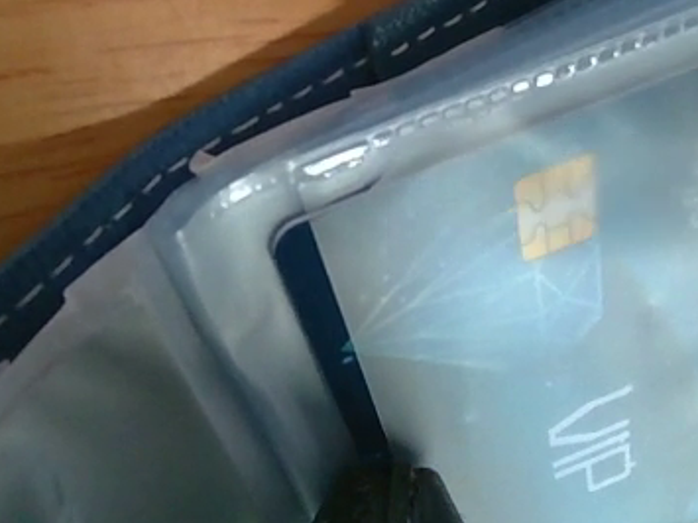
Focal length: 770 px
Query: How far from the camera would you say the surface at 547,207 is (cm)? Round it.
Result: 8 centimetres
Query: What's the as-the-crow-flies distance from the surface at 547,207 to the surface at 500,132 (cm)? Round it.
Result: 1 centimetre
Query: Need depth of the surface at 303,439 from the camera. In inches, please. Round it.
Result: 3 inches
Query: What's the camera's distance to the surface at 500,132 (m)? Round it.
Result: 0.07 metres
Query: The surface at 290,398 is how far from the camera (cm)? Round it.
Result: 8 centimetres
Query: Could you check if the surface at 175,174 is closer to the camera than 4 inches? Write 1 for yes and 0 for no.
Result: 1
